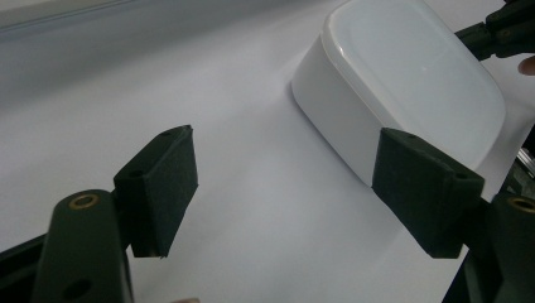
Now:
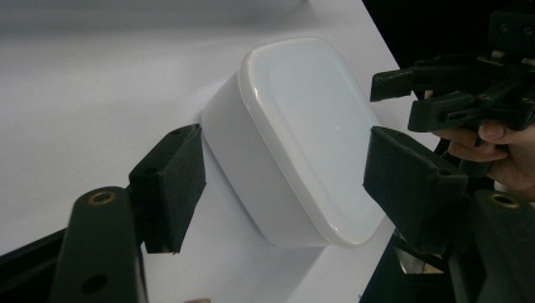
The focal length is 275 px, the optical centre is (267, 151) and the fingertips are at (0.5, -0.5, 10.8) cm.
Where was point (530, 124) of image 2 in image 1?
out of view
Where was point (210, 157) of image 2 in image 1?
[302, 117]
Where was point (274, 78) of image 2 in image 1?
[355, 34]
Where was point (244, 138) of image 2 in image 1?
[334, 93]
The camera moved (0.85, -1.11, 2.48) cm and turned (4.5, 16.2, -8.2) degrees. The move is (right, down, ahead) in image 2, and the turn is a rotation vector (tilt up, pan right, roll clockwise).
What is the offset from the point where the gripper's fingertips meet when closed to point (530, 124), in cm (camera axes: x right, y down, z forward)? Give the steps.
Same point in image 1: out of view, so can't triangulate
Depth by eye ≈ 18.9 cm
Right of the camera ≈ 18.3 cm
Down from the camera ≈ -1.9 cm
Offset = (right, down, depth) - fingertips = (18.3, -1.9, 18.9) - (0.5, -0.5, 10.8) = (17.8, -1.4, 8.1) cm
Would the fingertips close on that exact spot? no
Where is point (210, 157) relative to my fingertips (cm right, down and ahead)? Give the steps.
Same point in image 1: (302, 117)
Lens distortion: small, but the parallax is too slight for a reliable depth
Depth by eye ≈ 18.0 cm
Right of the camera = (x - centre x) * depth / focal length = (210 - 267) * 18.0 / 275 = -3.7 cm
Down from the camera = (y - centre y) * depth / focal length = (157 - 151) * 18.0 / 275 = 0.4 cm
Offset = (right, down, depth) - fingertips = (-3.7, 0.4, 18.0) - (0.5, -0.5, 10.8) = (-4.2, 0.9, 7.2) cm
Would the fingertips close on that exact spot? no
